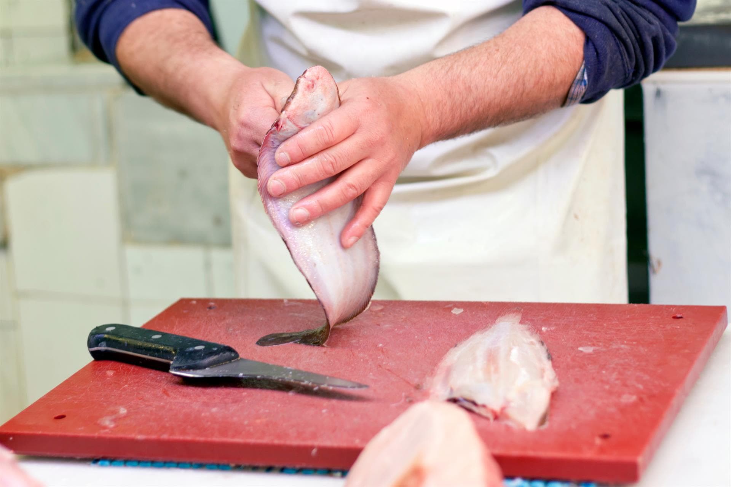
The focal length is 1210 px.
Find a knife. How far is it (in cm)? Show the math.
Position in the image: (193, 356)
Endpoints: (88, 336), (365, 387)
Size in pixels = √((365 - 88)² + (387 - 336)²) = 282 px
True size ≈ 27.0 cm
Depth = focal length × true size / size in pixels = 1210 × 27.0 / 282 = 115.9 cm
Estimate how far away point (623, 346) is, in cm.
116.1
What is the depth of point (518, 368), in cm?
105.4
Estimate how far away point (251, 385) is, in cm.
112.5
